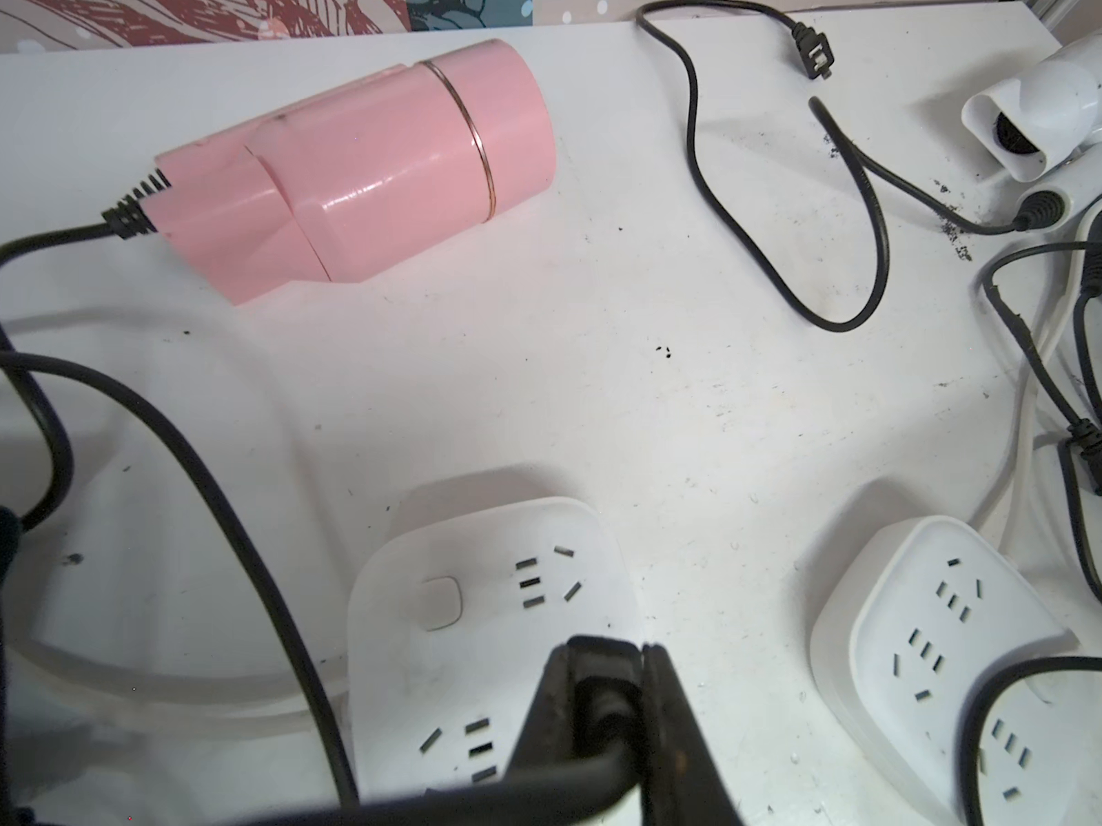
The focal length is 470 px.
1. How far back from the lens is the white power strip at (932, 612)?
about 0.190 m
2. length the pink blow dryer at (316, 193) please
about 0.151 m
3. Can you tell how far the pink blow dryer at (316, 193) is from the camera?
about 0.179 m
